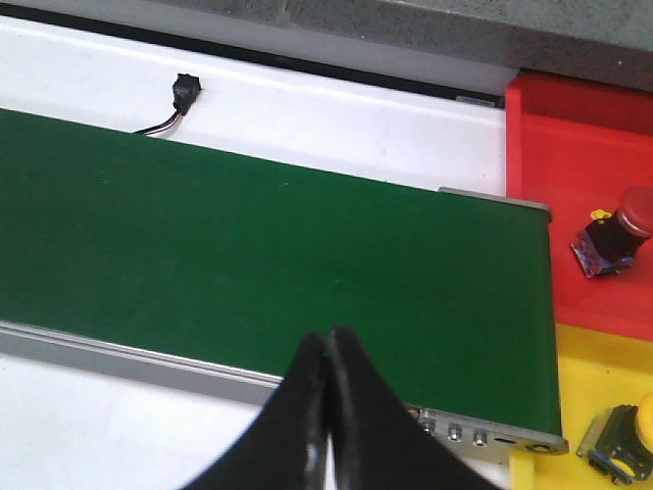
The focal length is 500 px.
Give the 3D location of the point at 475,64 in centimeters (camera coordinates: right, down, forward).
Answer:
(14.1, -15.5, 46.6)

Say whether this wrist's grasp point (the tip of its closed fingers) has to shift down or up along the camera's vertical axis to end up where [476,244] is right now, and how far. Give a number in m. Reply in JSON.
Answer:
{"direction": "up", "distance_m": 0.025}

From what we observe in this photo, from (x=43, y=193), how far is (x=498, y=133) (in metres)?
0.384

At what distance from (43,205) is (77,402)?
12.8 centimetres

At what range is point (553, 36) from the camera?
0.414 meters

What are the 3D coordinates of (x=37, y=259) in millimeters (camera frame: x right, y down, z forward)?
(-170, 16, 302)

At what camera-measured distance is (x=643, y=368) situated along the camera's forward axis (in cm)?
35.6

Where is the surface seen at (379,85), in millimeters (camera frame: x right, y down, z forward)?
(56, -148, 506)

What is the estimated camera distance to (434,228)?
332 mm

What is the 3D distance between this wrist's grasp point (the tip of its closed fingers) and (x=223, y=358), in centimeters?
17.6

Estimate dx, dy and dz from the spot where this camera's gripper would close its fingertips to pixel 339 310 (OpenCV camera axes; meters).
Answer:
(0.007, 0.014, 0.181)

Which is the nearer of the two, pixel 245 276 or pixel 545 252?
pixel 245 276

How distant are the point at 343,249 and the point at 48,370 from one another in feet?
0.694

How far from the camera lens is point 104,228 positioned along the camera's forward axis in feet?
1.039

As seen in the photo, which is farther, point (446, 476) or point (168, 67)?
point (168, 67)

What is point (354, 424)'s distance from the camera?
75 mm

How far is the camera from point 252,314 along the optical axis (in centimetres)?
29.2

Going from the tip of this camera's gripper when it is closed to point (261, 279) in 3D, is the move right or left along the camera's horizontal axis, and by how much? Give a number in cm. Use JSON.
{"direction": "left", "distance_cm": 4.0}

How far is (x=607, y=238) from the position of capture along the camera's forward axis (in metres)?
0.370

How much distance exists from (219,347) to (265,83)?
302 millimetres

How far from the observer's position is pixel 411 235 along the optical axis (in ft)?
1.076

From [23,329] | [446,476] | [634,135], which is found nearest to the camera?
[446,476]

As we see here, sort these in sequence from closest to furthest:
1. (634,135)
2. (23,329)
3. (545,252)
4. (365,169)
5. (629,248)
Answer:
(23,329) < (545,252) < (629,248) < (365,169) < (634,135)

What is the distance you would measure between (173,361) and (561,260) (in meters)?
0.305

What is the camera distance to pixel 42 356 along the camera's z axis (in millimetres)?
325

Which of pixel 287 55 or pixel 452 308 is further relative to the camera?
pixel 287 55

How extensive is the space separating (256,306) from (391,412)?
0.732 feet
